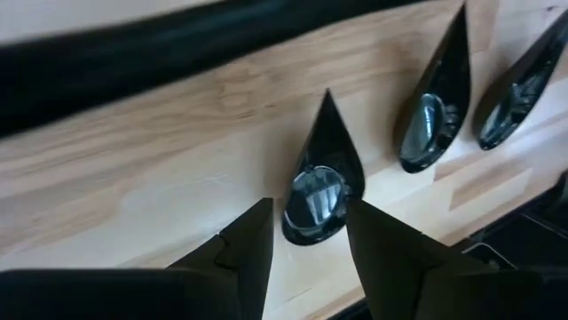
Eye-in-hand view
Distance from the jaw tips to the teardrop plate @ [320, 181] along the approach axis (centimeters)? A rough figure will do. 3
